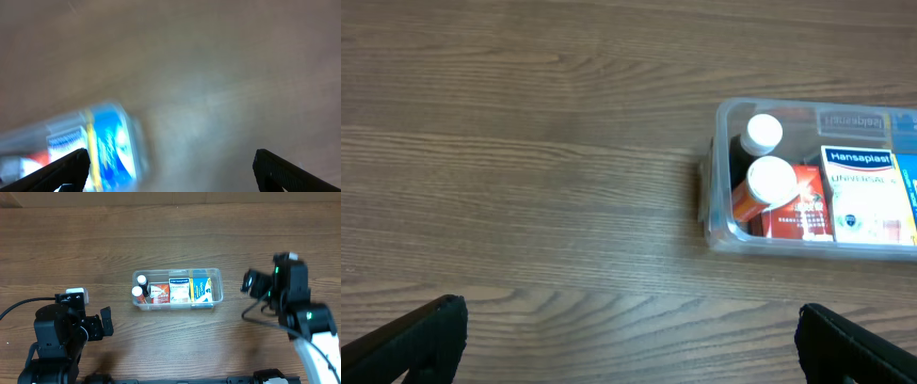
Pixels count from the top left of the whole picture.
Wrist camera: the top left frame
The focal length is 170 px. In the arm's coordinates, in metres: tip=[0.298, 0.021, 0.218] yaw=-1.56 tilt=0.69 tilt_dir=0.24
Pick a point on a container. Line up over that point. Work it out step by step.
Container: pixel (109, 144)
Where the gripper would land: (192, 144)
Error right in the picture ~ -0.147 m
Error up in the picture ~ -0.001 m
Picture right, in the arm's axes = (cos(yaw), sin(yaw)) = (cos(-1.56), sin(-1.56)) = (0.011, -1.000)
Picture up, in the arm's axes = (-sin(yaw), cos(yaw)) = (1.000, 0.011)
Move = error right * picture right + error up * picture up = -0.147 * (0.011, -1.000) + (-0.001) * (1.000, 0.011) = (-0.003, 0.147) m
New position = tip + move = (0.298, 0.021) + (-0.003, 0.147) = (0.295, 0.168) m
Length of the move = sqrt((-0.003)**2 + 0.147**2) = 0.147 m
Lined up before the move (within 0.02 m)? 0.147 >= 0.02, so no
